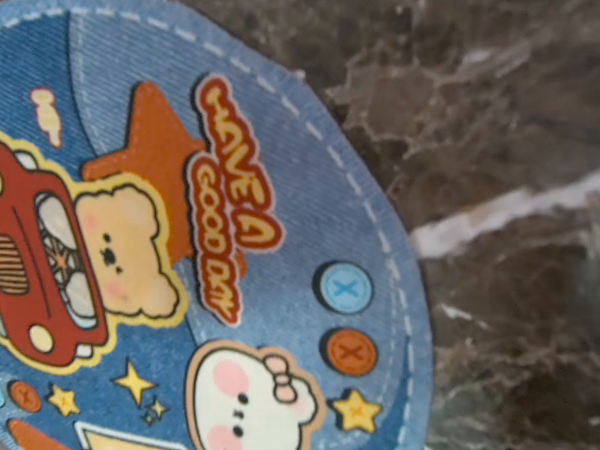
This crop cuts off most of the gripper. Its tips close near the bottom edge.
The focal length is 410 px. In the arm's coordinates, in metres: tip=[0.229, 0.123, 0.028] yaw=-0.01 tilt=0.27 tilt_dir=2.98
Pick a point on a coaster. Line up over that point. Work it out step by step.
Coaster: pixel (165, 283)
Going straight down, the gripper lands at: (328, 371)
Gap right in the image ≈ -0.049 m
Gap up in the image ≈ 0.016 m
Image right, in the arm's axes = (cos(yaw), sin(yaw)) = (cos(-0.01), sin(-0.01)) = (1.000, -0.010)
Image up, in the arm's axes = (-sin(yaw), cos(yaw)) = (0.010, 1.000)
Move = gap right × image right + gap up × image up = -0.049 × (1.000, -0.010) + 0.016 × (0.010, 1.000) = (-0.049, 0.016) m
New position = tip + move = (0.229, 0.123) + (-0.049, 0.016) = (0.180, 0.139) m
Distance to move = √((-0.049)² + 0.016²) = 0.052 m
Already lined up (within 0.02 m)? 0.052 ≥ 0.02, so no
